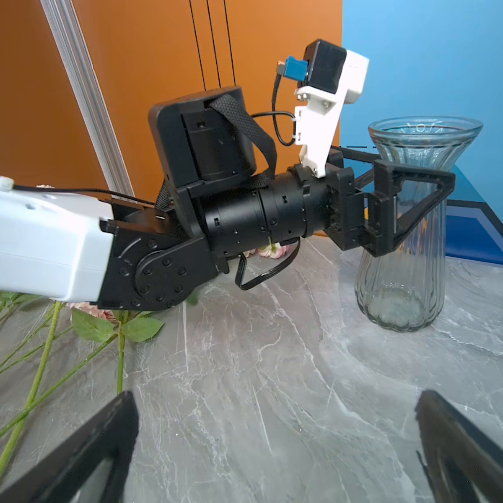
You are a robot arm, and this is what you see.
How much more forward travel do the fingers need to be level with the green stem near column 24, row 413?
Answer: 11.8 centimeters
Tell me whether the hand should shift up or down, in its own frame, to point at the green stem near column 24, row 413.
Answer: down
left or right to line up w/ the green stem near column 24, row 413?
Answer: left
